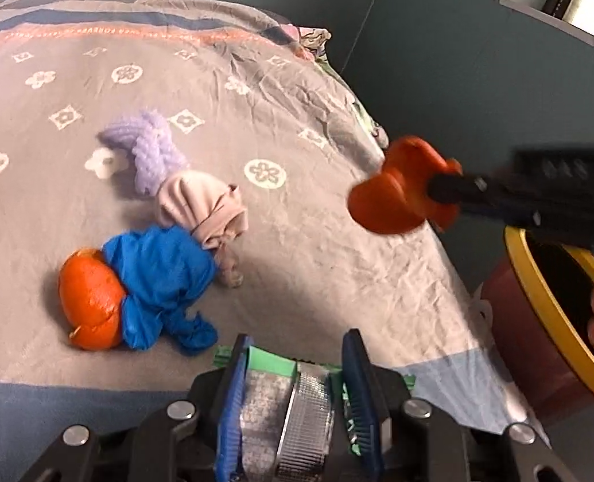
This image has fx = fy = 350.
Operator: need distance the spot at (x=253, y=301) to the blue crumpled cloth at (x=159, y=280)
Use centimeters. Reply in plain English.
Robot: The estimated distance from the blue crumpled cloth at (x=159, y=280) to the spot at (x=253, y=301) is 7.2 cm.
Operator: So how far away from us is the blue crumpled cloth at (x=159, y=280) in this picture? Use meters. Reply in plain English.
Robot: The blue crumpled cloth at (x=159, y=280) lies at roughly 0.195 m from the camera.
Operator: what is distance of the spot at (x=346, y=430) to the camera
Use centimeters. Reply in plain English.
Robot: Looking through the camera, the spot at (x=346, y=430) is about 8.4 cm away.
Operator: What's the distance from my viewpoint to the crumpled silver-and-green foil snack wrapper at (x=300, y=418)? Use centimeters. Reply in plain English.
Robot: The crumpled silver-and-green foil snack wrapper at (x=300, y=418) sits 8.5 cm from the camera.
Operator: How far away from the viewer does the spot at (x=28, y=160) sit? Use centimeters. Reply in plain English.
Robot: Relative to the camera, the spot at (x=28, y=160) sits at a depth of 26.8 cm.
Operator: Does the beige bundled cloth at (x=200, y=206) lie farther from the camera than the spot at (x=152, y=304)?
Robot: Yes
